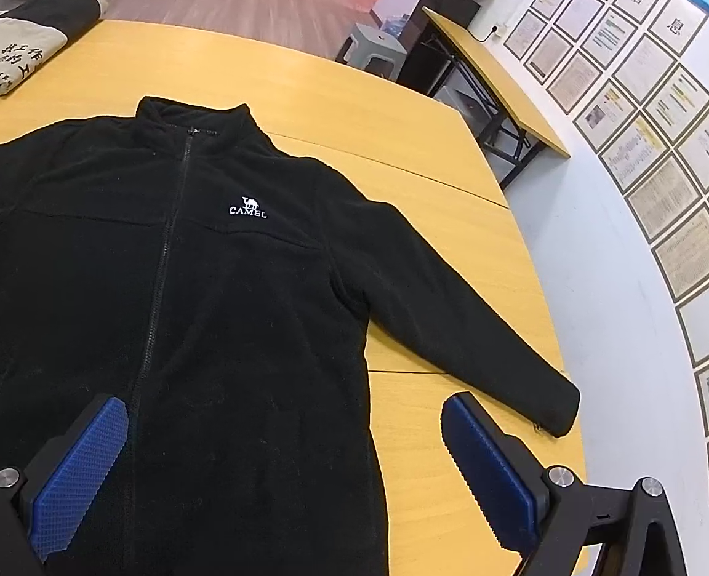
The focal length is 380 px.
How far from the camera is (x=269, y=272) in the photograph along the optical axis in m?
0.447

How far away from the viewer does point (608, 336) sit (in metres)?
1.291

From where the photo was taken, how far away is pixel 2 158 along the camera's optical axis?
32.9 centimetres

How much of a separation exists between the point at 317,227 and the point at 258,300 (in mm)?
149

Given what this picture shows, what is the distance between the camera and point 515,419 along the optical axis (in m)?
0.548

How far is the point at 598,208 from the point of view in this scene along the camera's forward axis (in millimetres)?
1408

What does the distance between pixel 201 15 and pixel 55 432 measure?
10.178 feet

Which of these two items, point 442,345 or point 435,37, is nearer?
point 442,345

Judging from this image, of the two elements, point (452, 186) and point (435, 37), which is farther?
point (435, 37)

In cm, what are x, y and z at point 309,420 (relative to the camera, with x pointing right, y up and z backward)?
(-4.4, -14.0, -38.4)

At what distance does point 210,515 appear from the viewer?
0.288m

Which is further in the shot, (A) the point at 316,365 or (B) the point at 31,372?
(A) the point at 316,365

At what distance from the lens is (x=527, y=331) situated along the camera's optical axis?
66.8cm

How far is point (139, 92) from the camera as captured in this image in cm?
52.3

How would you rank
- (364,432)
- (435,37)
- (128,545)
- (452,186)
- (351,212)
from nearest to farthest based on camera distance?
(128,545)
(364,432)
(351,212)
(452,186)
(435,37)

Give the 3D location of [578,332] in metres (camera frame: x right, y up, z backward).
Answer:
(0.981, -0.186, -1.433)

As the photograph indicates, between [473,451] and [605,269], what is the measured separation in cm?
163.8

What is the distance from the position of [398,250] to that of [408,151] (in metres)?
0.317

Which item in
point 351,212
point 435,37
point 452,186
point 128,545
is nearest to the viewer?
point 128,545

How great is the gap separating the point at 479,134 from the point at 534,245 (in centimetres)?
59.6

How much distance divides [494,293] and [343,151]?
377 mm

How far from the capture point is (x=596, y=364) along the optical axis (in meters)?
1.318

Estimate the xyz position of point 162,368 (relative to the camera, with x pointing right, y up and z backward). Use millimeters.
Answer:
(-188, -82, -336)
